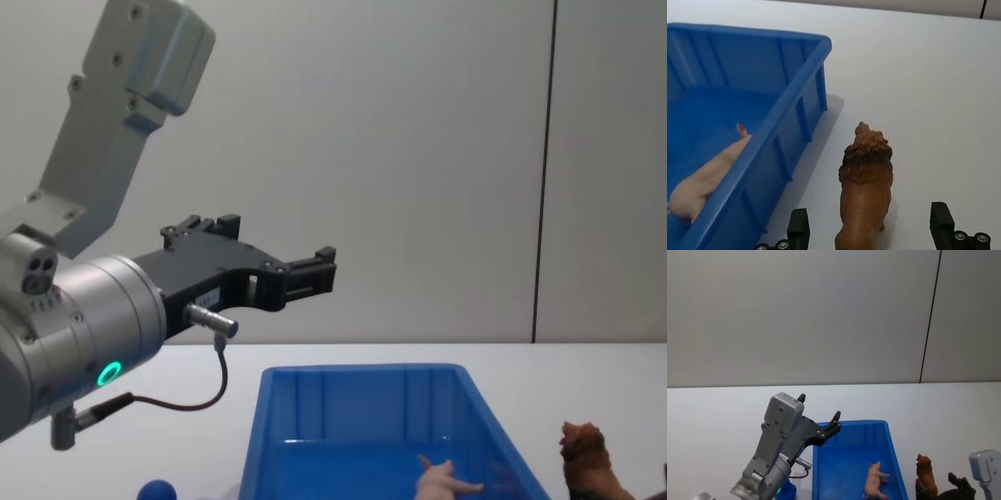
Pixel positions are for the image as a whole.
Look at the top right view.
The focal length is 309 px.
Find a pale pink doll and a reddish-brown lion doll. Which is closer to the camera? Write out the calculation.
Pale pink doll: pixel (710, 178), depth: about 21.4 cm
Reddish-brown lion doll: pixel (863, 192), depth: about 17.9 cm
Depths: 17.9 < 21.4
Closer to the camera: reddish-brown lion doll
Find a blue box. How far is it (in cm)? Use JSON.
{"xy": [730, 31], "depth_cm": 29.6}
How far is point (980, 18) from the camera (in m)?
0.48
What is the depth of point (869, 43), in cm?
41.9
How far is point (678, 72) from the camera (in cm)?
32.2
